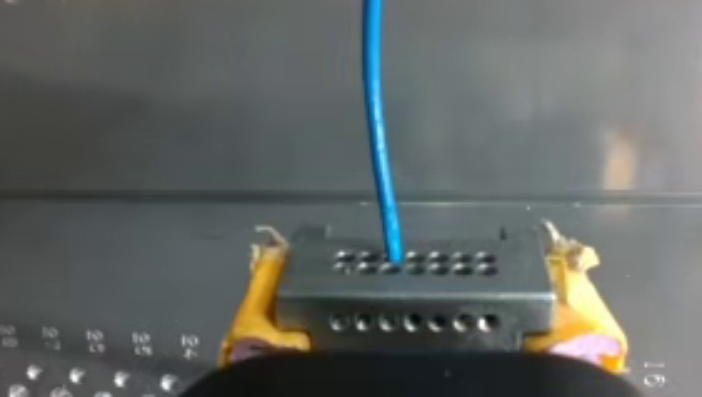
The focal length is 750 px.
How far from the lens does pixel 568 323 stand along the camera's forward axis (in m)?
0.12

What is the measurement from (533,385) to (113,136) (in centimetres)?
21.6

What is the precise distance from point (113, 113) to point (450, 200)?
120 millimetres

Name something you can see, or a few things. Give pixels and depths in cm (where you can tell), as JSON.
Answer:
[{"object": "blue cable", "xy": [378, 96]}, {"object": "dark grey connector", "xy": [410, 295], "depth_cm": 11.4}]

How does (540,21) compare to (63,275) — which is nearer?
(540,21)

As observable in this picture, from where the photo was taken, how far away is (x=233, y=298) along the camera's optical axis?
26.5 cm

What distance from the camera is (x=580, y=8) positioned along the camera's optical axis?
20.6 centimetres

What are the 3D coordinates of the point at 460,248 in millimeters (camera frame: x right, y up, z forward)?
(19, -8, 125)

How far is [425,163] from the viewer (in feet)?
0.76

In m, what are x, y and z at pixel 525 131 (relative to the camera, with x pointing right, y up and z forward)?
(0.052, 0.020, 0.218)

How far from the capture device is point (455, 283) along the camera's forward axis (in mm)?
116

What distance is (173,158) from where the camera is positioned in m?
0.26

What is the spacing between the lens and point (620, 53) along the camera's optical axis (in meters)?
0.20

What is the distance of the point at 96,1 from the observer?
257 millimetres

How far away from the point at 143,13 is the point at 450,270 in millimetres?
172

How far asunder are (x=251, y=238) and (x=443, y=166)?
72mm

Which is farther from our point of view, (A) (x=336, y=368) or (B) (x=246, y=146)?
(B) (x=246, y=146)

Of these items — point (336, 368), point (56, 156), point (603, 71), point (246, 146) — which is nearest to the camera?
point (336, 368)
